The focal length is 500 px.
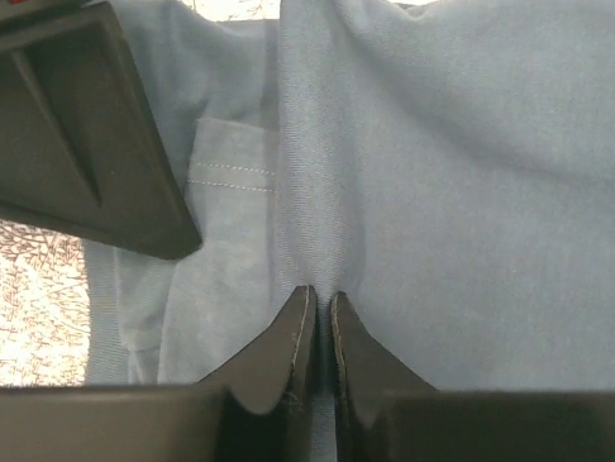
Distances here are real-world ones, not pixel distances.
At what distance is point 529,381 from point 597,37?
0.107 m

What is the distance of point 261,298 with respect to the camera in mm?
170

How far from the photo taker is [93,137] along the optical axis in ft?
0.433

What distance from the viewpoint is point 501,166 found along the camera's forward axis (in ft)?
0.509

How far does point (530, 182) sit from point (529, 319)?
0.144 feet

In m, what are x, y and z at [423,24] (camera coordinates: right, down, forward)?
(0.035, -0.062, 0.150)

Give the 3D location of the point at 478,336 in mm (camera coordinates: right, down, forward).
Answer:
(56, 34, 159)

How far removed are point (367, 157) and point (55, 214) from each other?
3.67 inches

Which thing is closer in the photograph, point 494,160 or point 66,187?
point 66,187

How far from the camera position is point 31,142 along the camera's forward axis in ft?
0.410

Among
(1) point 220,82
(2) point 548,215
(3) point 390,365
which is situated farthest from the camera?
(1) point 220,82

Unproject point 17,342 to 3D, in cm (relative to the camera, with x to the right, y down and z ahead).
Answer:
(-10.4, 4.0, 18.0)

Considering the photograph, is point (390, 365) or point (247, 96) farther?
point (247, 96)

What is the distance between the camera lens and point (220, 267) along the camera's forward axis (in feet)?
0.552

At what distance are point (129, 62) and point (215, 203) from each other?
5.9 cm

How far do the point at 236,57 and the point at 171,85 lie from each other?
0.95 inches

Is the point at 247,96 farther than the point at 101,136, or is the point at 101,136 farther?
the point at 247,96

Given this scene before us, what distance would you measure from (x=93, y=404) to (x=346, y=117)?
13.8 cm

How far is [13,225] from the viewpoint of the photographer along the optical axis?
181 millimetres

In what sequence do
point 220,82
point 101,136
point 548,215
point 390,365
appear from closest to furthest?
1. point 390,365
2. point 101,136
3. point 548,215
4. point 220,82

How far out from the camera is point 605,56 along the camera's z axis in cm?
14.2

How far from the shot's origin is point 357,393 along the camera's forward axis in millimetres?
74

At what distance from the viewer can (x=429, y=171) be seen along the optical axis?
16.1 centimetres
